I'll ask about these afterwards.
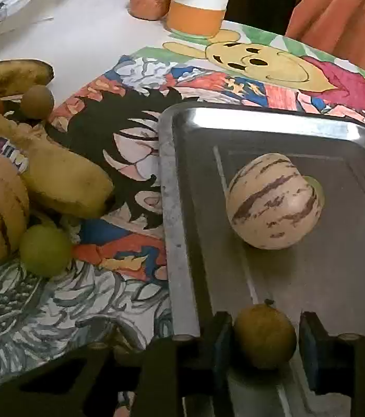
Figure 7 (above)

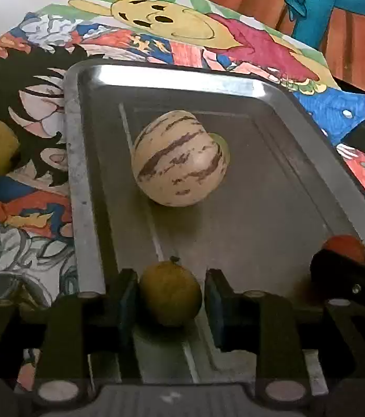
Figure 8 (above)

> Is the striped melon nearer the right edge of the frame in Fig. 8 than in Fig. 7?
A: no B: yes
A
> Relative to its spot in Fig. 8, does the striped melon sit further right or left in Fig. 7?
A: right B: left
A
